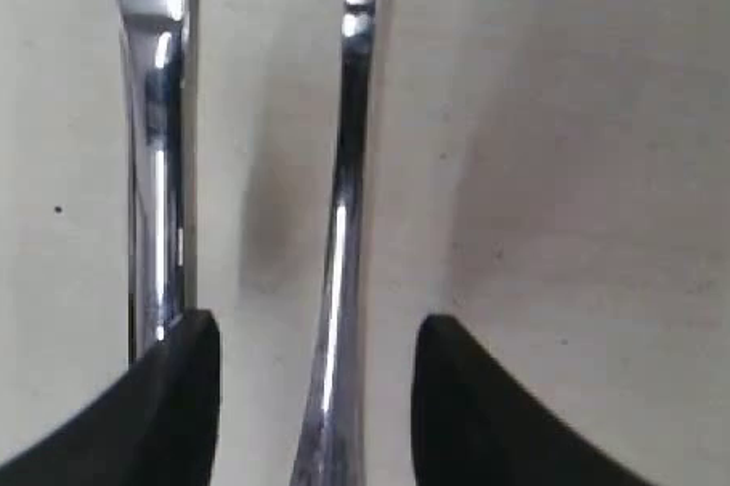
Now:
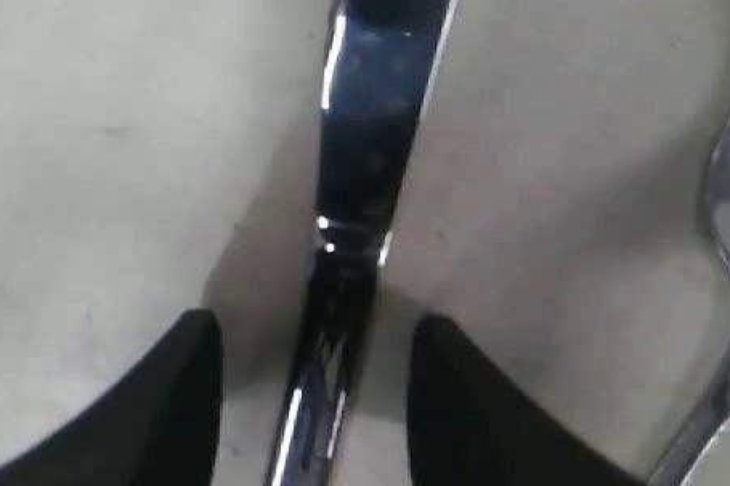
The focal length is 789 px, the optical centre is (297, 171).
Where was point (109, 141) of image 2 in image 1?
out of view
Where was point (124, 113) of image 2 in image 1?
out of view
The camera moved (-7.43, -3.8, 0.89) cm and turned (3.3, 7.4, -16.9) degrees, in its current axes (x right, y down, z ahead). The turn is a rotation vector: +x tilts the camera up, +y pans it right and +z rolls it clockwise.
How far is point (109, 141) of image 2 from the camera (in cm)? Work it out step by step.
Same point in image 1: out of view, so can't triangulate
Depth by eye ≈ 11.8 cm
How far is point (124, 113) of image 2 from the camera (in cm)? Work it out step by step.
Same point in image 1: out of view, so can't triangulate
Depth by eye ≈ 11.6 cm
